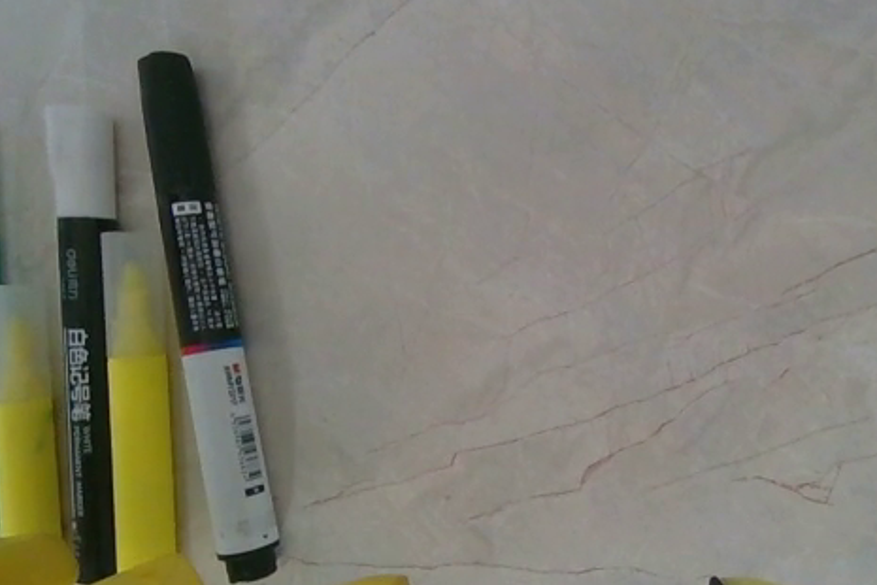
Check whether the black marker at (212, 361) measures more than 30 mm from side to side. nope
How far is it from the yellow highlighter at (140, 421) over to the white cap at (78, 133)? 84 mm
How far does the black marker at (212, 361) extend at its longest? 144 mm
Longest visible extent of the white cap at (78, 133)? 32 mm
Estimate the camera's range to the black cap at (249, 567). 198 mm
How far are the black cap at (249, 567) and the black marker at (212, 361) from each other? 56 mm
